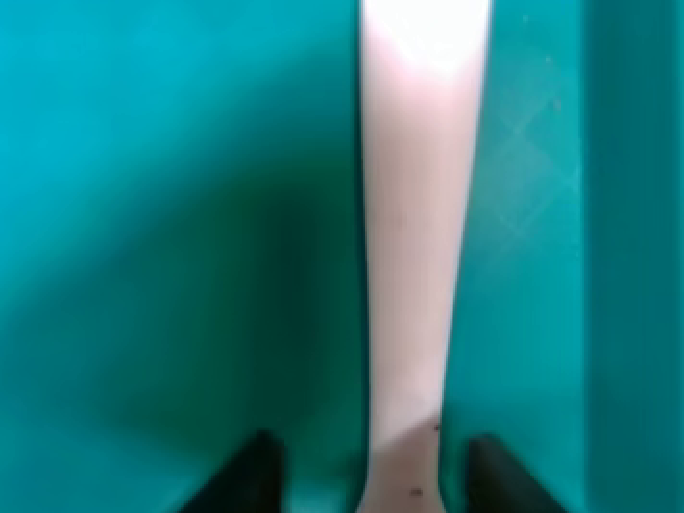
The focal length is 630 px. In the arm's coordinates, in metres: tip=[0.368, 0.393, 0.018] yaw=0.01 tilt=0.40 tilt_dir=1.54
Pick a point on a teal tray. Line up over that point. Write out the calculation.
Teal tray: pixel (62, 256)
Spot straight below the gripper: (369, 428)
Offset right in the picture ≈ -0.058 m
Offset up in the picture ≈ 0.031 m
Picture right, in the arm's axes = (cos(yaw), sin(yaw)) = (cos(0.01), sin(0.01)) = (1.000, 0.010)
Picture up, in the arm's axes = (-sin(yaw), cos(yaw)) = (-0.010, 1.000)
Move = offset right × picture right + offset up × picture up = -0.058 × (1.000, 0.010) + 0.031 × (-0.010, 1.000) = (-0.058, 0.030) m
New position = tip + move = (0.368, 0.393) + (-0.058, 0.030) = (0.310, 0.423) m
Distance to move = √((-0.058)² + 0.030²) = 0.065 m
Already lined up (within 0.02 m)? 0.065 ≥ 0.02, so no
